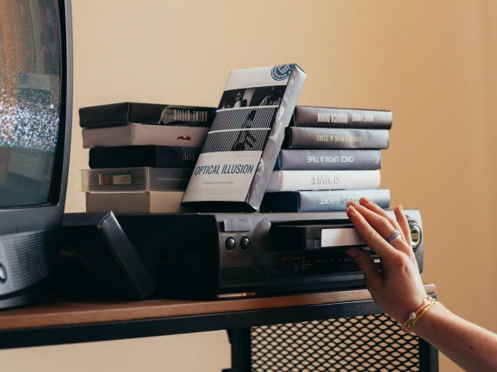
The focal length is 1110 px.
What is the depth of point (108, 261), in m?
1.237
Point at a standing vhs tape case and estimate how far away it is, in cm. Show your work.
Location: (245, 139)
Opposite edges: (209, 209), (282, 65)
Size in pixels = √((282 − 209)² + (209 − 65)²) = 161 px
True size ≈ 20.1 cm
Depth = focal length × true size / size in pixels = 1110 × 20.1 / 161 = 138.6 cm
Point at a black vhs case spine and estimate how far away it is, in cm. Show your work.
Location: (144, 115)
Opposite edges: (80, 115), (214, 114)
Size in pixels = √((214 − 80)² + (115 − 114)²) = 134 px
True size ≈ 17.3 cm
Depth = focal length × true size / size in pixels = 1110 × 17.3 / 134 = 143.3 cm
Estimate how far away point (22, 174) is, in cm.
120.6
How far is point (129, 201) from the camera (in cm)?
140.2
